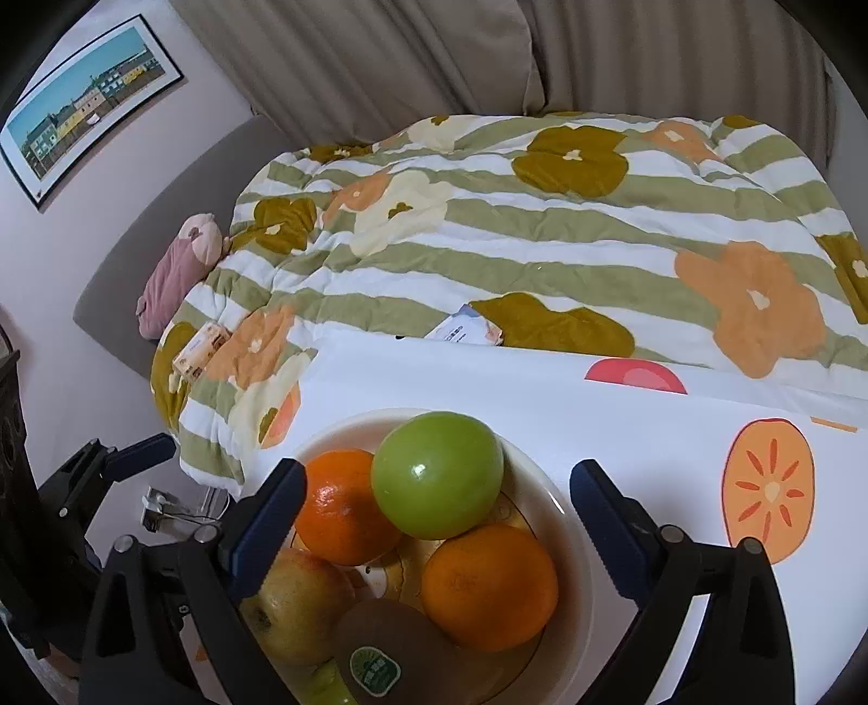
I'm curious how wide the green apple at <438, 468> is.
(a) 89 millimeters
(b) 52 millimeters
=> (b) 52 millimeters
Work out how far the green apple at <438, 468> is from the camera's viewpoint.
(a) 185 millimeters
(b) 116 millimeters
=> (b) 116 millimeters
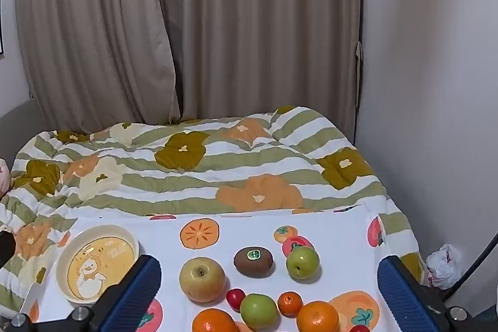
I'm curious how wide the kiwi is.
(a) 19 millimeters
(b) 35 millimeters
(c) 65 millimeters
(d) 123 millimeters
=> (c) 65 millimeters
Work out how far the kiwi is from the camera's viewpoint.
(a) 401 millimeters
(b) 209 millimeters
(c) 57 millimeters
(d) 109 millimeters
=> (a) 401 millimeters
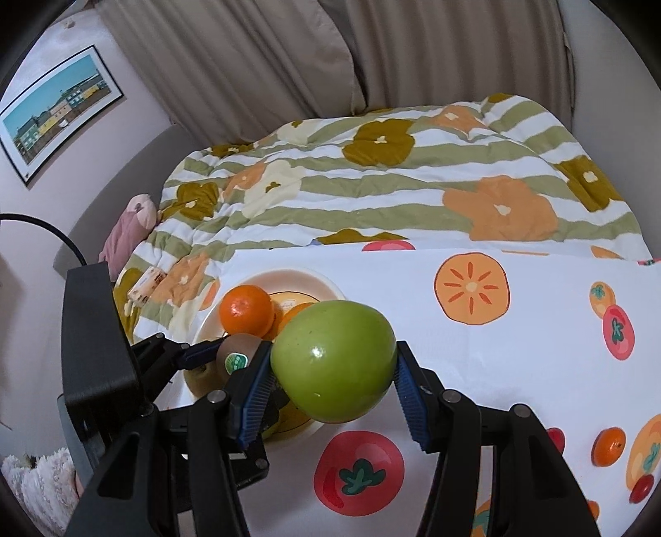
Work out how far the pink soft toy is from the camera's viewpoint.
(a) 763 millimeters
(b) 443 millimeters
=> (a) 763 millimeters
